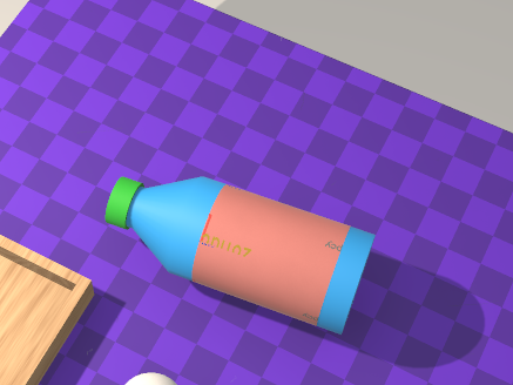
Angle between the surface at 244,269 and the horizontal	51 degrees
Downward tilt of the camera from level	60 degrees
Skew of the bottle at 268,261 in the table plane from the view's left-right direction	20 degrees
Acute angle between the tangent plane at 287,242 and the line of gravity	82 degrees
